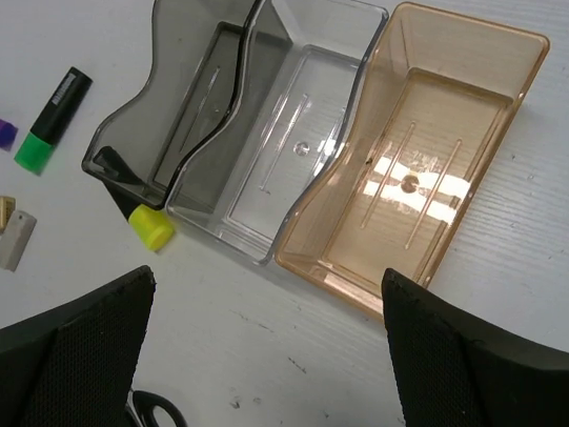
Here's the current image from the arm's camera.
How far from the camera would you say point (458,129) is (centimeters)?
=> That's 26.8 cm.
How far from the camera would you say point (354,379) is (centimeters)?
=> That's 26.5 cm.
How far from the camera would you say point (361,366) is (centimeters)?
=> That's 26.5 cm.
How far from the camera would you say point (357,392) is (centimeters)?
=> That's 26.4 cm.
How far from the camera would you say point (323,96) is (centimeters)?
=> That's 30.5 cm.
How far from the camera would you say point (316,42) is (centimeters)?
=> That's 31.3 cm.
